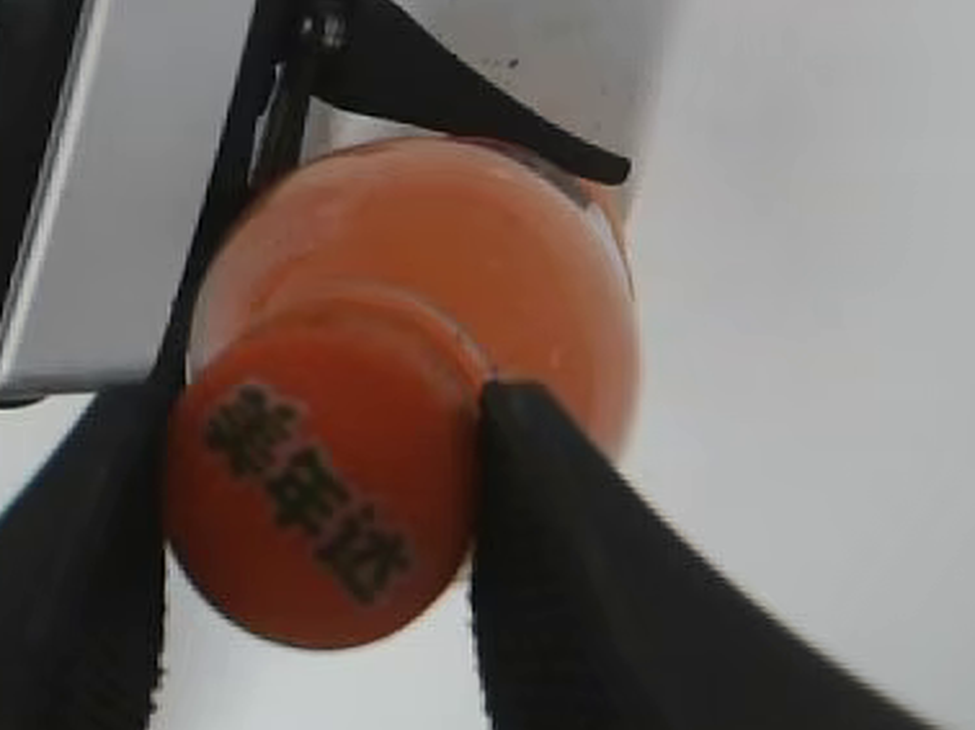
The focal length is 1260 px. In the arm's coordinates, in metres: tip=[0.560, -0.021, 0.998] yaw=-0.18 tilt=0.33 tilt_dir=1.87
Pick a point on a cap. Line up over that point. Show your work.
Cap: at (321, 499)
Spot straight below the gripper: (326, 481)
Error right in the image ≈ 0.001 m
Error up in the image ≈ 0.003 m
Image right, in the arm's axes = (cos(yaw), sin(yaw)) = (cos(-0.18), sin(-0.18)) = (0.984, -0.179)
Image up, in the arm's axes = (-sin(yaw), cos(yaw)) = (0.179, 0.984)
Move = error right × image right + error up × image up = 0.001 × (0.984, -0.179) + 0.003 × (0.179, 0.984) = (0.002, 0.003) m
New position = tip + move = (0.560, -0.021) + (0.002, 0.003) = (0.562, -0.018) m
Distance to move = √(0.002² + 0.003²) = 0.004 m
Lined up already (within 0.02 m)? 0.004 < 0.02, so yes
